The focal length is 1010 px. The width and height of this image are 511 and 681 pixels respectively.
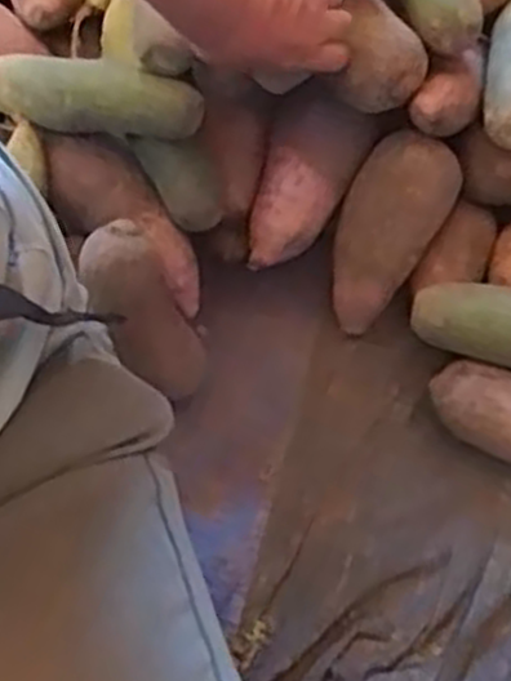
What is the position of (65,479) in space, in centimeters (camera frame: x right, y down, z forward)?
(-7.2, 5.1, 38.0)

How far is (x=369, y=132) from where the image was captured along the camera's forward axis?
0.775 metres

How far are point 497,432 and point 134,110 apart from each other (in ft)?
1.133

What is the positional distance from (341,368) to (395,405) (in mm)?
52

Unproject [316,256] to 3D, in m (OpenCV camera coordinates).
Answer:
(0.051, -0.071, 0.838)

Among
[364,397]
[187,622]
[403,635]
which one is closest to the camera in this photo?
[187,622]

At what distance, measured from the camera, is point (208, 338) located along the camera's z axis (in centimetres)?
82.4

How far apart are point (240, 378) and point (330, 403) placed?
0.241ft

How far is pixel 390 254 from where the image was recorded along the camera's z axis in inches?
30.47

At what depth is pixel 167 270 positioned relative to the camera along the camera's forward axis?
756mm

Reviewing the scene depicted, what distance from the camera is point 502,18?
2.494 feet

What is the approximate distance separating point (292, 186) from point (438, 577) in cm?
30.3

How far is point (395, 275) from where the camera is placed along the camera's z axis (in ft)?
2.586

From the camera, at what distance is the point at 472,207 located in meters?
0.810

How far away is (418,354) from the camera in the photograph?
0.803 m

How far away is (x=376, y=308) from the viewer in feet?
2.631

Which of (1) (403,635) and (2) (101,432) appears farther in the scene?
(1) (403,635)

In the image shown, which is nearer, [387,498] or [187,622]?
[187,622]

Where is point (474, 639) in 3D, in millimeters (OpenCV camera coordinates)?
(150, 204, 720)

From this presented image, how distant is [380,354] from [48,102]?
32.2cm

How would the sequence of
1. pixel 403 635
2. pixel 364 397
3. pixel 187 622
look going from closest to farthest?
1. pixel 187 622
2. pixel 403 635
3. pixel 364 397

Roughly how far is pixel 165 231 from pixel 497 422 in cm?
27.9

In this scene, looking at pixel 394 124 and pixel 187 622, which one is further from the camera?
pixel 394 124
